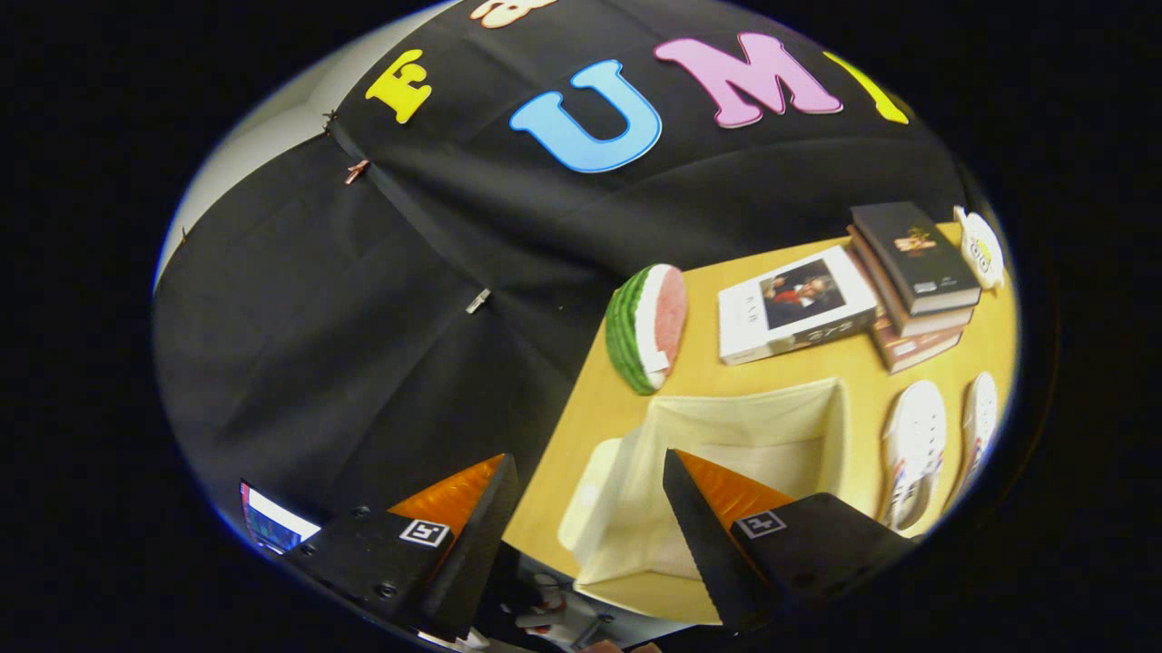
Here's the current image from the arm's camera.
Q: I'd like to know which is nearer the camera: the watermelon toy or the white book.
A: white book
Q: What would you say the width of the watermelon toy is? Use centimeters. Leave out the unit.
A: 14.3
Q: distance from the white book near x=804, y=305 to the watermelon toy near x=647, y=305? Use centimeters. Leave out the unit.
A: 27.5
